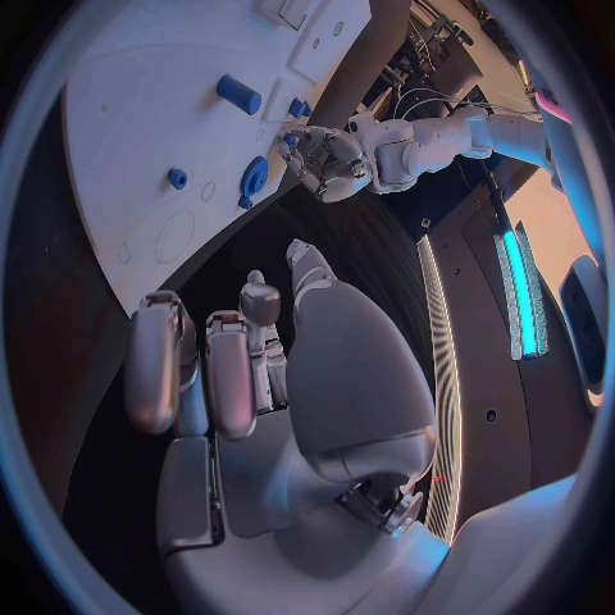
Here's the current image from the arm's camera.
Give the depth of pixel column 279, row 135 relative to the camera.
Approx. 235 mm
Is pixel column 181, row 139 out past 41 mm from the camera?
Yes
Tell me which of pixel column 245, row 178 and pixel column 395, row 313 is more distant from the lens.
Pixel column 395, row 313
What's the camera depth reading for pixel column 347, row 251?
Approx. 1090 mm
